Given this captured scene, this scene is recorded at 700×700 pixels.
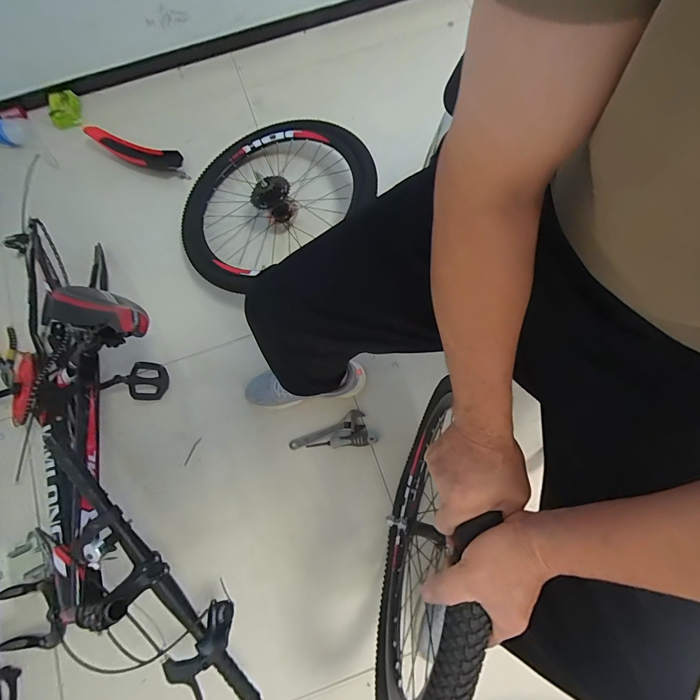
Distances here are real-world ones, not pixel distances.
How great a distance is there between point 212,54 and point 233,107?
5.85 inches

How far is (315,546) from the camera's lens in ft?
2.70

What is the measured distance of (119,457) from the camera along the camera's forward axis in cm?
83.0

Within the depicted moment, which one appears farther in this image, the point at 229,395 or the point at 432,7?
the point at 432,7

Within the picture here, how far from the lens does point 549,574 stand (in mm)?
330

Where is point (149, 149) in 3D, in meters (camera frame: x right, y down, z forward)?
(-0.568, -0.566, 1.024)

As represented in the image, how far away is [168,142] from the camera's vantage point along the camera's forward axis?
100.8 cm

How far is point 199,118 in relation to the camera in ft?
3.55

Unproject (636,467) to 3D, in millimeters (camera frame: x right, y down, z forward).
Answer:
(325, 134, 412)

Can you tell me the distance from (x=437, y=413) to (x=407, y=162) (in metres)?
1.00

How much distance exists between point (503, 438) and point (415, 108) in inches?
51.79

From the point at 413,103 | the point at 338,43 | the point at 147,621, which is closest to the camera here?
the point at 147,621

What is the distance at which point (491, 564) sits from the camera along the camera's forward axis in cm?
33.3

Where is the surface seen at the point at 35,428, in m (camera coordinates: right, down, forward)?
(-0.736, 0.183, 0.850)

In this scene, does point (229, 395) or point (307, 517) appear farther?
point (229, 395)

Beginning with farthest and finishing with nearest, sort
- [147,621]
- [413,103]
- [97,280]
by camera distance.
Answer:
1. [413,103]
2. [97,280]
3. [147,621]

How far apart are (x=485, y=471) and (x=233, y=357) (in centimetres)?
73.0

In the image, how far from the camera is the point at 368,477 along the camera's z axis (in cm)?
86.2

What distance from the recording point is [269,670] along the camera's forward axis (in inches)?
28.65

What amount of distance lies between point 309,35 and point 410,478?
1284mm

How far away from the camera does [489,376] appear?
34.0cm

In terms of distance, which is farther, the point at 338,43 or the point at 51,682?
the point at 338,43

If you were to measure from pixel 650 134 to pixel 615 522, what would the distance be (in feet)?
0.94
